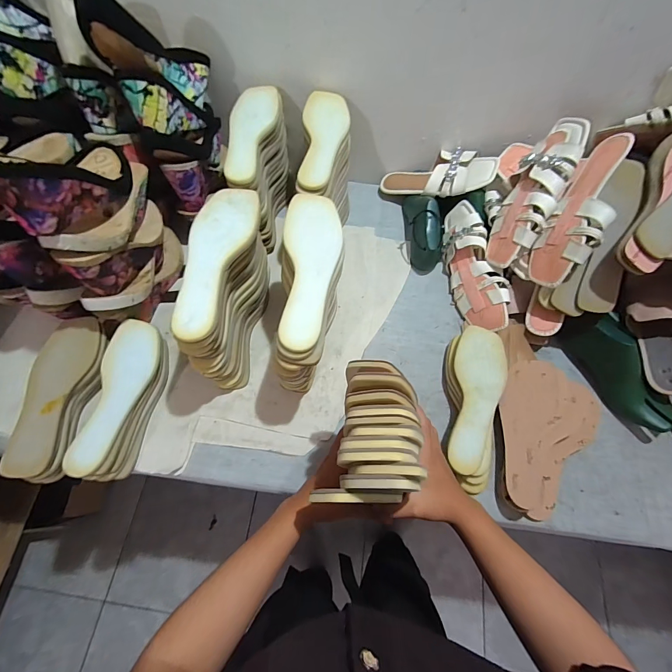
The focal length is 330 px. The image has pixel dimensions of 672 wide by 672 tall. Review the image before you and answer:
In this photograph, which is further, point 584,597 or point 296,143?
point 584,597

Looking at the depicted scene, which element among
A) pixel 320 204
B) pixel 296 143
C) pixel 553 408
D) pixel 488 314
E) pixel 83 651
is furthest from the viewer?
pixel 83 651

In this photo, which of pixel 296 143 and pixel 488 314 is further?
pixel 296 143

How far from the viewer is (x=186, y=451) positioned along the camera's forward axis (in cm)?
53.5

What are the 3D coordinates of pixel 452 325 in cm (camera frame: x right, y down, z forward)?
(23.0, -2.1, 65.9)

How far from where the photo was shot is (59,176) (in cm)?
37.2

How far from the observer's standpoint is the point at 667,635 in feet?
3.32

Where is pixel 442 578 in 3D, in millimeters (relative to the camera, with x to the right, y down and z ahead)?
(351, 802, 1101)

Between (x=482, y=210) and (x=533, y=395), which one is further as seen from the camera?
(x=482, y=210)

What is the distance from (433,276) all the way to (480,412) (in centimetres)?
29.8

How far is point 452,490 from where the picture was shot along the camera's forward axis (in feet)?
1.32

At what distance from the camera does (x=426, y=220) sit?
657 millimetres

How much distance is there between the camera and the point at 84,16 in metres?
0.41

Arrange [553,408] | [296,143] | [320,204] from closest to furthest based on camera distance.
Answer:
[320,204] < [553,408] < [296,143]

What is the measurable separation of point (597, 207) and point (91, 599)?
5.380ft

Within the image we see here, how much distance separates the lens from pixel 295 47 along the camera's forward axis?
0.57m

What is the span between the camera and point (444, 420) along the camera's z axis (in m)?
0.58

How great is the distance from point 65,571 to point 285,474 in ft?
3.65

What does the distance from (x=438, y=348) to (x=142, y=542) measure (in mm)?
1176

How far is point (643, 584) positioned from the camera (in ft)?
3.45

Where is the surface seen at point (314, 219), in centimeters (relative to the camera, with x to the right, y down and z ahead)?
(-2.9, -15.8, 45.4)

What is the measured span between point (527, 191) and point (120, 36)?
0.64 metres

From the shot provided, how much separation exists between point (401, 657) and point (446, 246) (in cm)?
63.1
